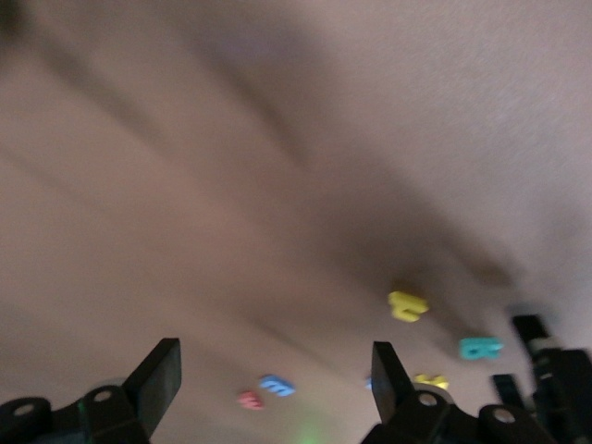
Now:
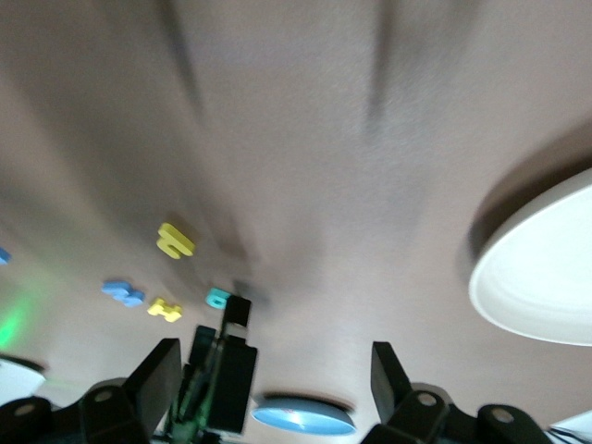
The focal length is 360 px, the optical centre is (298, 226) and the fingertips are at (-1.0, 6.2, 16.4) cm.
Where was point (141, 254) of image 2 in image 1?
[388, 329]
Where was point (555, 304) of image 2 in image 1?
out of view
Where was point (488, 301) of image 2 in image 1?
out of view
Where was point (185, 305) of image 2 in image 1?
[447, 371]
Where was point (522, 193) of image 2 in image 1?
out of view
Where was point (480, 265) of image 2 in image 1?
out of view
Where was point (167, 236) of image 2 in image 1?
[399, 302]
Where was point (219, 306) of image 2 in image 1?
[478, 355]
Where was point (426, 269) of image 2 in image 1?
out of view
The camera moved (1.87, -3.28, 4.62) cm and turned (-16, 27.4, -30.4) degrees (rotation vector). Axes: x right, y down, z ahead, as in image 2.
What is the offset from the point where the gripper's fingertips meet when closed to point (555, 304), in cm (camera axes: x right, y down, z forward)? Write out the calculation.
In image 1: out of view, so can't triangulate
Estimated depth ≈ 26.2 cm
Right of the camera ≈ 18.9 cm
Down from the camera ≈ 5.8 cm
From the fingertips = (right, down, depth) − fingertips = (18.9, 5.8, 26.2) − (-1.0, 6.2, 16.4) = (19.9, -0.4, 9.8) cm
Would closing now pinch that exact spot? no
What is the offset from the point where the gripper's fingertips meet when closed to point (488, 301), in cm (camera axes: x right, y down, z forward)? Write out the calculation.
In image 1: out of view, so can't triangulate
Estimated depth ≈ 25.2 cm
Right of the camera = (x − centre x) × depth ÷ focal length = (488 − 298) × 25.2 ÷ 360 = 13.3 cm
Down from the camera = (y − centre y) × depth ÷ focal length = (301 − 226) × 25.2 ÷ 360 = 5.2 cm
From the fingertips = (right, down, depth) − fingertips = (13.3, 5.2, 25.2) − (-1.0, 6.2, 16.4) = (14.3, -1.0, 8.8) cm
Would closing now pinch that exact spot? no
